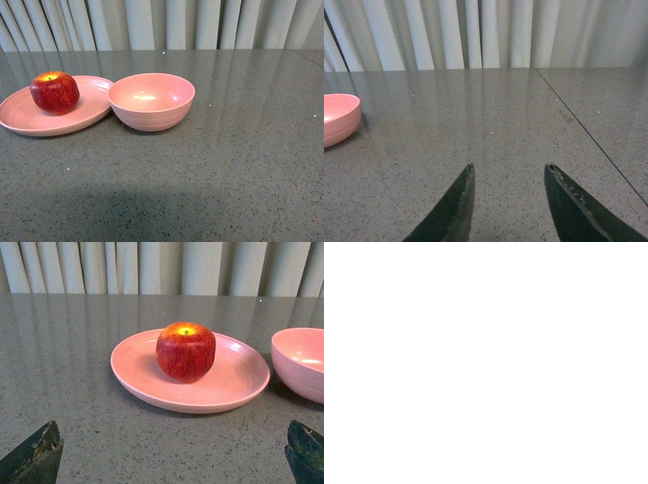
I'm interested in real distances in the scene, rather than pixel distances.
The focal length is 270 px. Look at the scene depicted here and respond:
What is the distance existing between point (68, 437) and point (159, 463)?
0.09 m

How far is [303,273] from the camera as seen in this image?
738mm

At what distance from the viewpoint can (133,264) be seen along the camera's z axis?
0.68m

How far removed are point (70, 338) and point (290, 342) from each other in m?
0.34

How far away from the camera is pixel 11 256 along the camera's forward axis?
2.124 ft

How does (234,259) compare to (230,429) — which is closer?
(230,429)

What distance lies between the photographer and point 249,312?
0.62 m

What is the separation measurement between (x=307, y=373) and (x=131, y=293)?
52.5 cm

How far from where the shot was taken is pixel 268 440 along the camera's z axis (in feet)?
0.87

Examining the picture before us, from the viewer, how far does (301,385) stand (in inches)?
11.92

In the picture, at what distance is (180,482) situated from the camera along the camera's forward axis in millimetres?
216

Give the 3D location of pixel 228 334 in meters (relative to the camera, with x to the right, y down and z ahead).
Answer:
(0.120, -0.052, 0.504)

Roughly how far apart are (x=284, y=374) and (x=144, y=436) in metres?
0.17

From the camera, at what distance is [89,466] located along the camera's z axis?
22.3 centimetres

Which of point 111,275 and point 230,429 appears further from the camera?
point 111,275

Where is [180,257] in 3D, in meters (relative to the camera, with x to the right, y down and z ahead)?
(0.049, -0.275, 0.714)

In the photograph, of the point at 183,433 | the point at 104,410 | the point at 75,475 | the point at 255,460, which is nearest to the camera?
the point at 75,475

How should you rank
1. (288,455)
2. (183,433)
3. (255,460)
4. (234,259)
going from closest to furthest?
(288,455) → (255,460) → (183,433) → (234,259)

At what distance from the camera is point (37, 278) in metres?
0.68

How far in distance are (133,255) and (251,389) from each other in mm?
490

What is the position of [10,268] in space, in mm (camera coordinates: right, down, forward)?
(-385, -241, 664)

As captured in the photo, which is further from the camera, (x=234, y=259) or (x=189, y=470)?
(x=234, y=259)

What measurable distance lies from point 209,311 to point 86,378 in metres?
0.37
